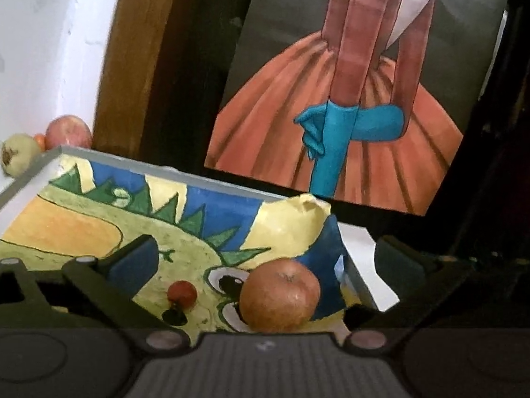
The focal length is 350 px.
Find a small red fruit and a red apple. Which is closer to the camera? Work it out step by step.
Small red fruit: at (181, 293), depth ~ 25.9 cm
Red apple: at (69, 130), depth ~ 40.4 cm
Comparison: 25.9 < 40.4
Closer: small red fruit
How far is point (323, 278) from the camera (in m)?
0.35
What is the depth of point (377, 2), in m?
0.66
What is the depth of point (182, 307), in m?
0.26
